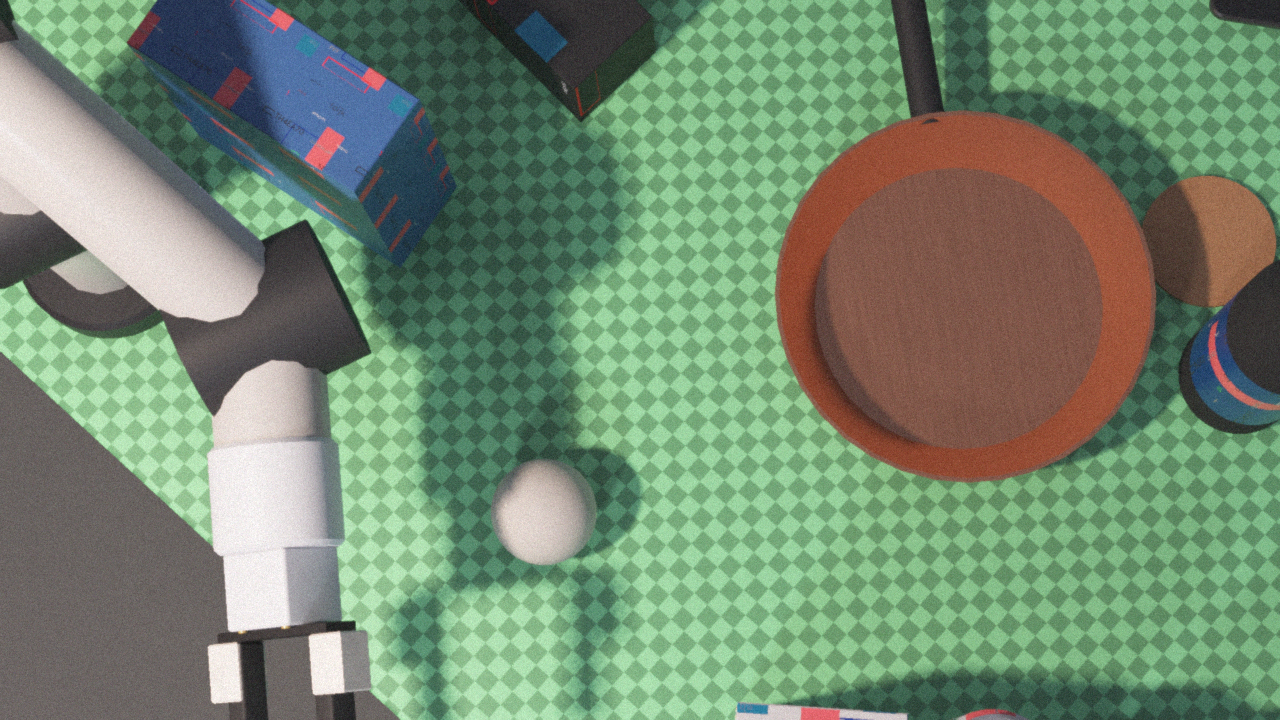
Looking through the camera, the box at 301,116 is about 140 centimetres away.
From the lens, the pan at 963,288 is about 157 centimetres away.
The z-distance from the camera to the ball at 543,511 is 149 centimetres.
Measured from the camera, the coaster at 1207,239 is 157 centimetres away.
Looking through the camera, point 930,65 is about 155 centimetres away.
